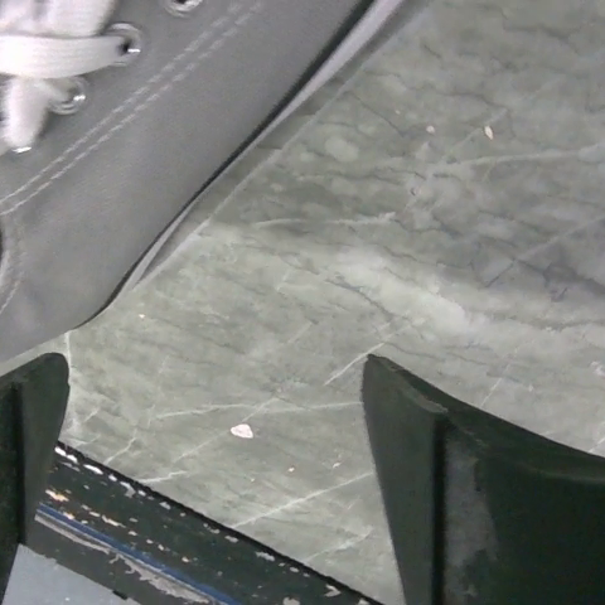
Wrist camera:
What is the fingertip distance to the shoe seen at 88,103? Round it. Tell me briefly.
About 7 centimeters straight-line.

